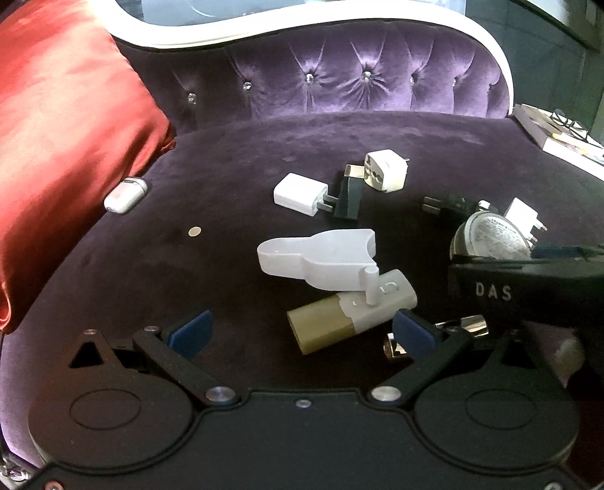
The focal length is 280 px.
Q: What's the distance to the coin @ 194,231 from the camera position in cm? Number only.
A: 23.9
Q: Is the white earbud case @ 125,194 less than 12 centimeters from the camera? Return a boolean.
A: false
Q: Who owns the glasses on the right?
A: I can't tell from the photo who owns the glasses.
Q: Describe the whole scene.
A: A gripper with two blue-tipped fingers is over a dark purple velvet sofa with a buttoned back and a white frame. Various small things are spread over the seat, including plug adapters, a coin, a white plastic piece and a two-tone cylinder. A shiny red cushion is on the left, and a pair of glasses rests on a book or box on the right.
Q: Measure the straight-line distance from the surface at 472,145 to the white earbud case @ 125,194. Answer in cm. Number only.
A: 45.9
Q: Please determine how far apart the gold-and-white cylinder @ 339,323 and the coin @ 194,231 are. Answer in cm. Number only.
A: 15.4
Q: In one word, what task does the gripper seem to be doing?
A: Tidying
